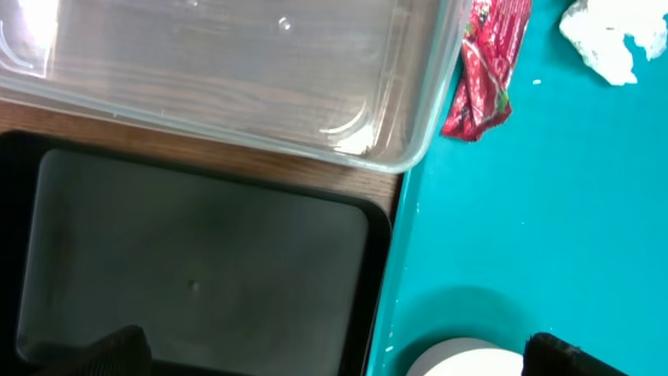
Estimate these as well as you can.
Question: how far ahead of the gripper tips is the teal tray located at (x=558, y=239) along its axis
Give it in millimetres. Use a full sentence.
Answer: Along the gripper's pointing direction, the teal tray lies ahead of the fingertips by 201 millimeters.

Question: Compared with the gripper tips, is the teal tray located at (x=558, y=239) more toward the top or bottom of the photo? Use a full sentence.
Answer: The teal tray located at (x=558, y=239) is nearer the top of the photo than the gripper tips.

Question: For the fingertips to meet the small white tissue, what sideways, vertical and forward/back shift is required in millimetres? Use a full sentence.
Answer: Seen from the gripper's frame, the fingertips reach the small white tissue by moving 190 millimeters to the right, 75 millimeters up and 231 millimeters forward.

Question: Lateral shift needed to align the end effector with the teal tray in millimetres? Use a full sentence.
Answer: The left-right offset of the teal tray with respect to the end effector is 178 millimeters to the right.

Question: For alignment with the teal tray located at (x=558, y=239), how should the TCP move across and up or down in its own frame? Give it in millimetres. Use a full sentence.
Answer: The sideways and vertical offset from the gripper's axis to the teal tray located at (x=558, y=239) is 178 millimeters to the right and 89 millimeters down.

